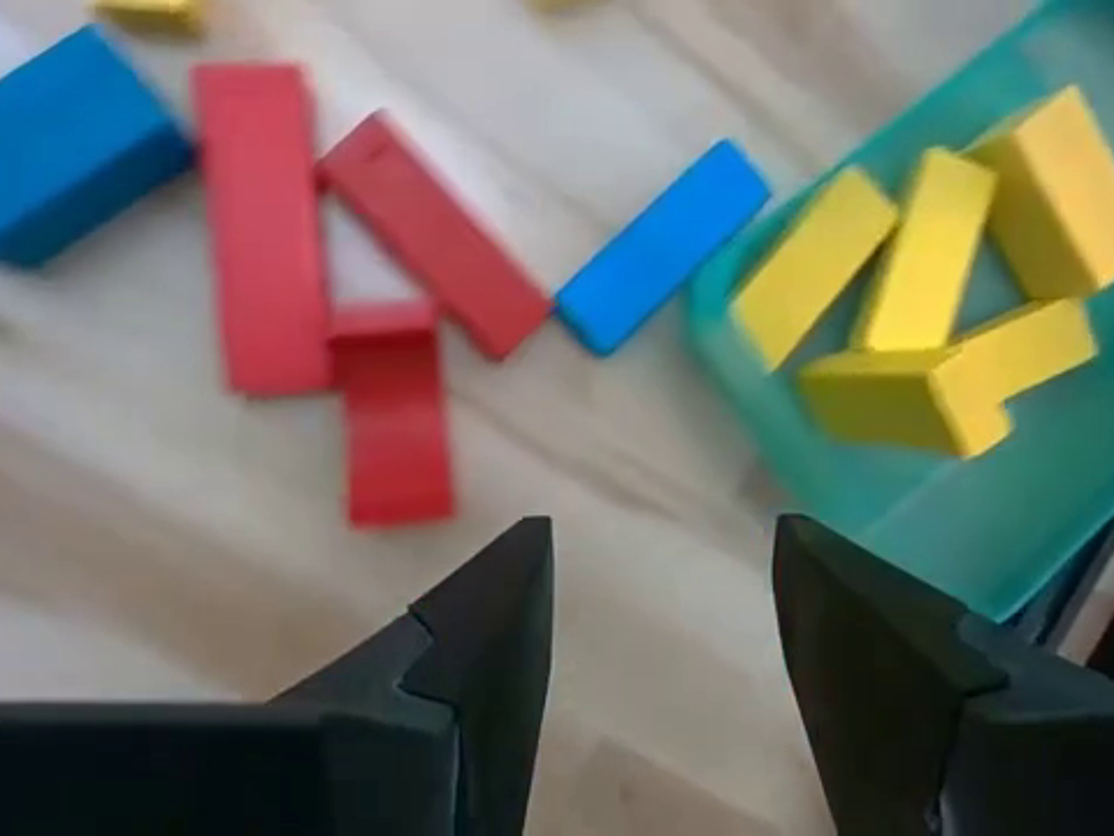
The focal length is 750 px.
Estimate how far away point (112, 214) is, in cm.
20.9
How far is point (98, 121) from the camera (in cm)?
18.4
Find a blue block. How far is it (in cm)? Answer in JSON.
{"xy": [59, 142], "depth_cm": 18.3}
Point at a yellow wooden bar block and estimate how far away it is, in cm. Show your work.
Position in the image: (915, 293)
Edges: (890, 244), (969, 276)
Span in pixels = sqrt((969 - 890)^2 + (276 - 244)^2) = 85 px
Real span: about 2.9 cm
Distance = focal length * real span / span in pixels = 750 * 2.9 / 85 = 25.6 cm
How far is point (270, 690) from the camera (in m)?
0.228
